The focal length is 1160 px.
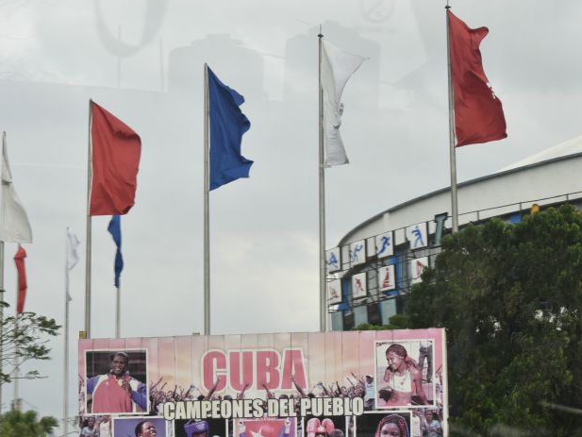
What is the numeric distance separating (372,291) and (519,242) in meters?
29.2

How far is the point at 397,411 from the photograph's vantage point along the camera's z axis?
2205 cm

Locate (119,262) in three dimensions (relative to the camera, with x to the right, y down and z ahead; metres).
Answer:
(-5.61, 1.45, 38.25)

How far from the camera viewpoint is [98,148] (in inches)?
1120

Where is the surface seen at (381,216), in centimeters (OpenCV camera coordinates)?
(483, -10, 6176)

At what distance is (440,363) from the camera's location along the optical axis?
22085mm

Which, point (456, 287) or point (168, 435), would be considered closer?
point (168, 435)

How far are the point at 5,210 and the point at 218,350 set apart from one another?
1303cm

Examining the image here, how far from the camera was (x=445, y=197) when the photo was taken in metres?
55.1

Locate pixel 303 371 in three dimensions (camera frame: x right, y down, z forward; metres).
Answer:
(0.24, 2.96, 22.50)

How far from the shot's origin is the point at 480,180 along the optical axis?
54.0m

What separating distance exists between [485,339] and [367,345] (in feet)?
16.2

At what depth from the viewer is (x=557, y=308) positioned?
2556 cm

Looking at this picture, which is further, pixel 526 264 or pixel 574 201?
pixel 574 201

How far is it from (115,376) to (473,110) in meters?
10.5

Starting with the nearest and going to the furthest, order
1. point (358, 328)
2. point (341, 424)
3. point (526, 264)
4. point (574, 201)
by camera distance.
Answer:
1. point (341, 424)
2. point (526, 264)
3. point (358, 328)
4. point (574, 201)

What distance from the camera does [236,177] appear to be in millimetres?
27771

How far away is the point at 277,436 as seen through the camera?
22.4m

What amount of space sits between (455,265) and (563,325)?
312 centimetres

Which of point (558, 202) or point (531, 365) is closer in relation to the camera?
point (531, 365)

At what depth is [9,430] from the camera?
44.0m

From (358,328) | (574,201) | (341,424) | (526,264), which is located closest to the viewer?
(341,424)

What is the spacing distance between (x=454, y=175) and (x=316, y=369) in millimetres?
7593
